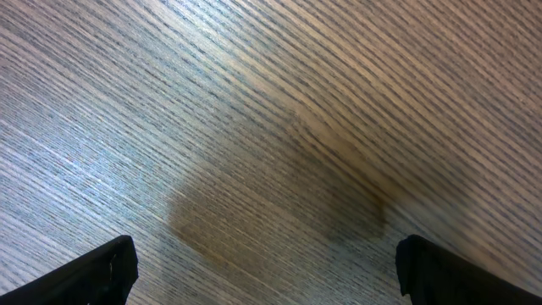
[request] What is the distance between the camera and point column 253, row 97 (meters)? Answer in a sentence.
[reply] The camera is 0.103 metres from point column 253, row 97.
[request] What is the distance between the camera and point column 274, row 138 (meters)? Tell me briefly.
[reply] Roughly 0.105 metres from the viewpoint.
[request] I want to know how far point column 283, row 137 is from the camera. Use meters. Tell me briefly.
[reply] Maybe 0.105 metres.
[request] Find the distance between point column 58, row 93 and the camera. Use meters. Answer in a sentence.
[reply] It's about 0.107 metres away.
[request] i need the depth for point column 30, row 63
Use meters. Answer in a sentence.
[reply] Point column 30, row 63 sits about 0.106 metres away.
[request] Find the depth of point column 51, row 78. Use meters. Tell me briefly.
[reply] Roughly 0.106 metres.
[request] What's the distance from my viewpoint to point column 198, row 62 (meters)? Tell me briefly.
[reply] 0.102 metres from the camera.
